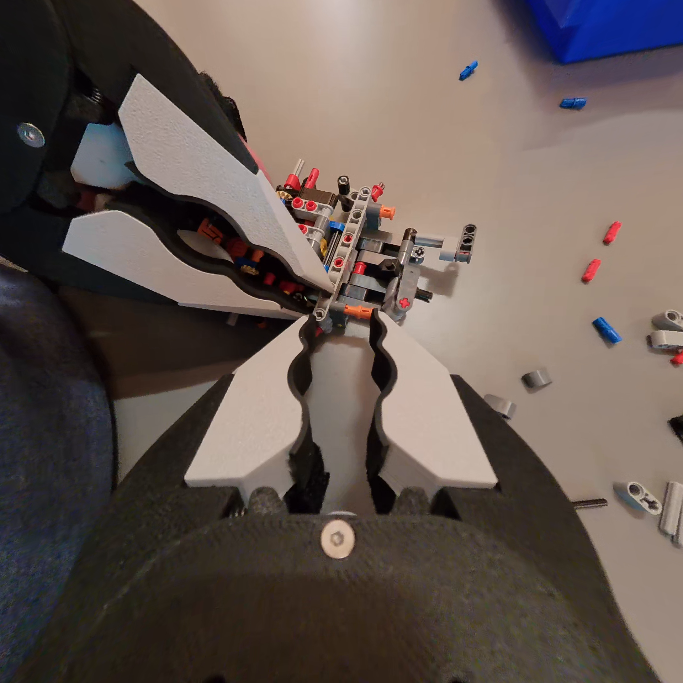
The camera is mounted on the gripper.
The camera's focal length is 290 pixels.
quick q: the point at [51, 167] farther from cam than the point at [319, 264]? True or false?
false
quick q: the point at [131, 255] farther from cam than the point at [630, 34]? True or false?
false
quick q: the point at [425, 660] farther from cam than the point at [430, 168]? True or false?
false
Work out how far the point at [502, 88] is from the camera's viewpoint. In millimeters, please. Digits only.
227
